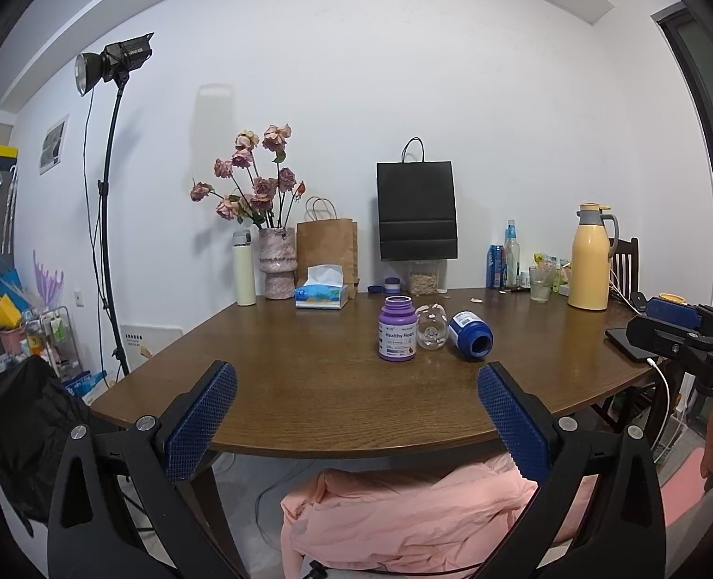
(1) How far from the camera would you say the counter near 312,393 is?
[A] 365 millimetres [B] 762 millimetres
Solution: [A]
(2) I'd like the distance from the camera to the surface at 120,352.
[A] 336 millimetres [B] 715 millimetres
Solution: [B]
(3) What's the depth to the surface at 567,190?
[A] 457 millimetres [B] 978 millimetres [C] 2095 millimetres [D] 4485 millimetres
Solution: [B]
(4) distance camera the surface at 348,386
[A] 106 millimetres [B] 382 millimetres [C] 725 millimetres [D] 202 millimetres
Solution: [B]
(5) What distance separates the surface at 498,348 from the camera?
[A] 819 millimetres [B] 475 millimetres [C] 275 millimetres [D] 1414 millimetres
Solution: [B]
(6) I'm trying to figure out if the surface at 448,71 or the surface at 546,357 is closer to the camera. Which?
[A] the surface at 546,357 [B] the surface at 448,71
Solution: [A]
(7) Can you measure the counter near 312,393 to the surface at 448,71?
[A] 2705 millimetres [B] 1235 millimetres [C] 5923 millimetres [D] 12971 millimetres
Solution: [B]
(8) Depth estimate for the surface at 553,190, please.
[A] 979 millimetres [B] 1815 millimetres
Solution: [A]
